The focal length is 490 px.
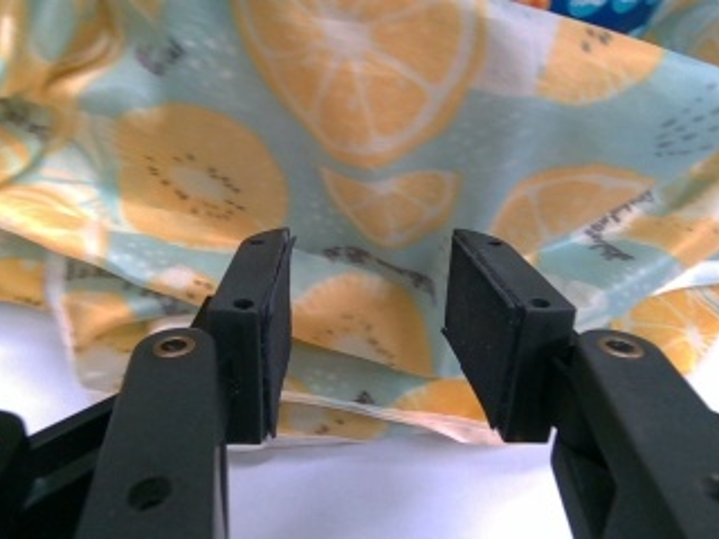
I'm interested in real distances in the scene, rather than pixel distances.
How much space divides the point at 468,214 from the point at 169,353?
0.241 feet

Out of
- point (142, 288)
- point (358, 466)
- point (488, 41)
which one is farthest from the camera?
point (358, 466)

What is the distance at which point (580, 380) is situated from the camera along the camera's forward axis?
0.235 feet

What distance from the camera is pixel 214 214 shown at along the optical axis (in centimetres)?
13.0

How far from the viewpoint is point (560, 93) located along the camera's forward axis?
4.30 inches

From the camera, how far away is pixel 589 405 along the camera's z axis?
0.223 feet

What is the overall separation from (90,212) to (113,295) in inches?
0.88

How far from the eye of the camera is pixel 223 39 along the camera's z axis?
4.00 inches

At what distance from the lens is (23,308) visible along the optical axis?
0.512 ft

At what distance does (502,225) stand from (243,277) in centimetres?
6.6

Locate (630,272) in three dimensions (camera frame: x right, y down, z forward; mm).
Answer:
(71, 1, 131)

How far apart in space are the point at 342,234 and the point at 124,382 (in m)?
0.076

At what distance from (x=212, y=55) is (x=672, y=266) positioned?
0.129 metres

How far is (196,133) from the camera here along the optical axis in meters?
0.117

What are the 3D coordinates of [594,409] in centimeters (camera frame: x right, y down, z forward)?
(3.1, 1.9, 6.6)

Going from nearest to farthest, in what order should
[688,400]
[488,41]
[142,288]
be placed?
1. [688,400]
2. [488,41]
3. [142,288]

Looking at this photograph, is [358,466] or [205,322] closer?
[205,322]

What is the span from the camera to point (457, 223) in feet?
0.378

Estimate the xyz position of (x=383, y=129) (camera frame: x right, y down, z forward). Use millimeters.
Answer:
(5, -31, 110)

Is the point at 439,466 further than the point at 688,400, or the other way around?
the point at 439,466

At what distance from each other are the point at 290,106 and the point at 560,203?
0.235ft

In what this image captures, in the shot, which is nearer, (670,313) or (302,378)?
(302,378)

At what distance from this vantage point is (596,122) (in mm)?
115
